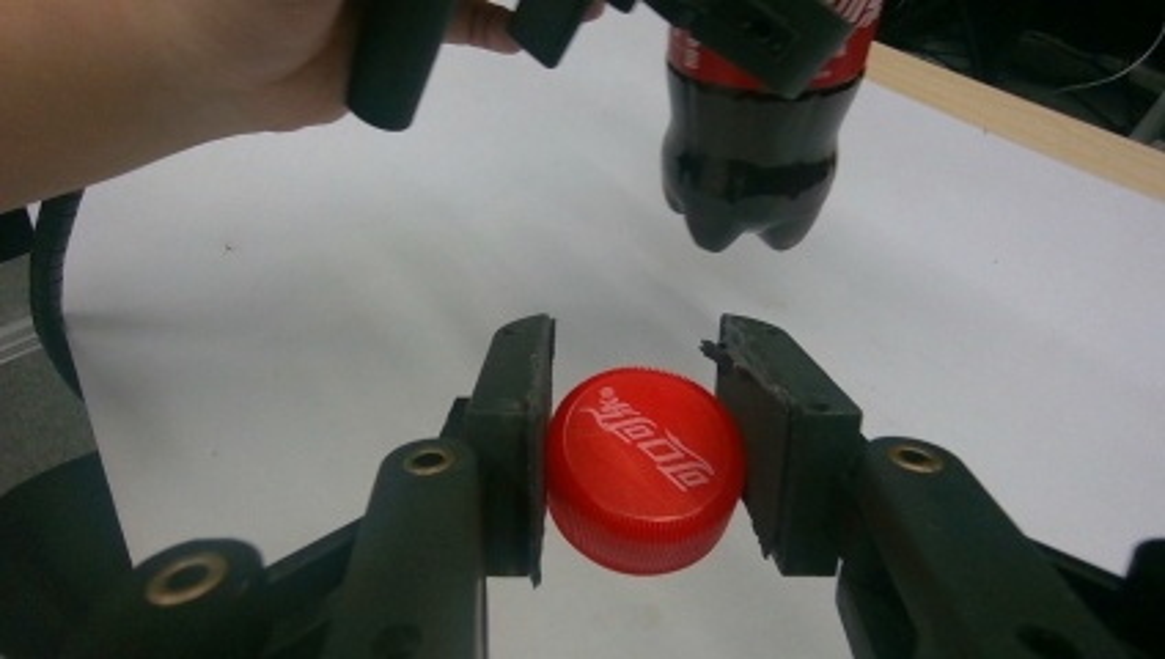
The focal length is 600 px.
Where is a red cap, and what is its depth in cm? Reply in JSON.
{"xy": [644, 448], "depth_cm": 8.5}
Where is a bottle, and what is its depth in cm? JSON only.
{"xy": [751, 141], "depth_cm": 18.6}
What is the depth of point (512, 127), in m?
0.388
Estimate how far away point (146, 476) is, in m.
0.235
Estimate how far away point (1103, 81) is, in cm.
140.2
